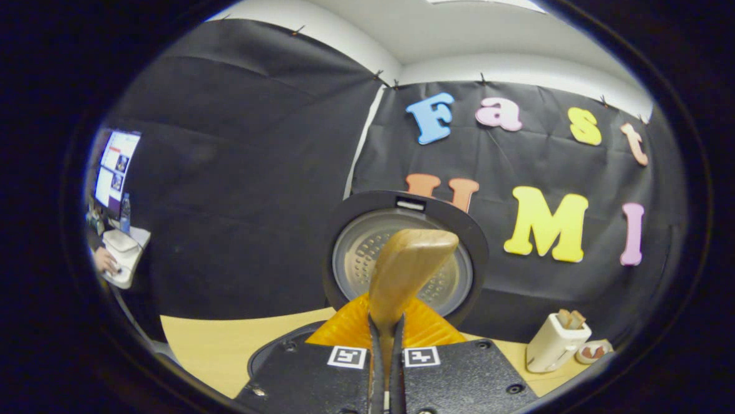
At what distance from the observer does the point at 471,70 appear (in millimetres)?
1157

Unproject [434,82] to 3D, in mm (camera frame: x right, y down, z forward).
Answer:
(380, -843, 934)

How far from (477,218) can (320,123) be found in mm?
921

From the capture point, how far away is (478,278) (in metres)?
0.205

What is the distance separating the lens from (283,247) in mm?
899

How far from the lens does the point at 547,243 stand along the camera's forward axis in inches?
20.98

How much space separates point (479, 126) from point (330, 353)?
103.0 cm

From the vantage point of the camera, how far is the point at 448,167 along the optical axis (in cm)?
81.1

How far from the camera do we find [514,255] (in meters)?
0.602

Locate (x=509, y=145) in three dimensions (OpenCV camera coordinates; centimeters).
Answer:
(62.5, -32.0, 69.7)

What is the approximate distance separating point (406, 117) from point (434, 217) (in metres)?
0.933

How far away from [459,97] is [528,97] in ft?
1.346

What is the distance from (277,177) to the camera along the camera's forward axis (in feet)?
2.852

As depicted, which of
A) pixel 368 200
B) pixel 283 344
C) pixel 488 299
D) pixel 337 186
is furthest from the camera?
pixel 337 186

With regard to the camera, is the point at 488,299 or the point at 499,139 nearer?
the point at 488,299

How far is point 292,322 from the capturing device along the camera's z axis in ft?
1.609

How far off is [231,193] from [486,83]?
1.449 metres

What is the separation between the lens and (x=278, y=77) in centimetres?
77.4

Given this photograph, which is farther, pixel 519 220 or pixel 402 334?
pixel 519 220

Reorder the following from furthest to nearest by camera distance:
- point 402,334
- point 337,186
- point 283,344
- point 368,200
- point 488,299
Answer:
point 337,186 → point 488,299 → point 368,200 → point 402,334 → point 283,344

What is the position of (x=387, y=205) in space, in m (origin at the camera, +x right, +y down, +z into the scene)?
(0.023, -0.003, 0.234)

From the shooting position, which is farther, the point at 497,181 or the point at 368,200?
the point at 497,181

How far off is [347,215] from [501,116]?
38.20 inches
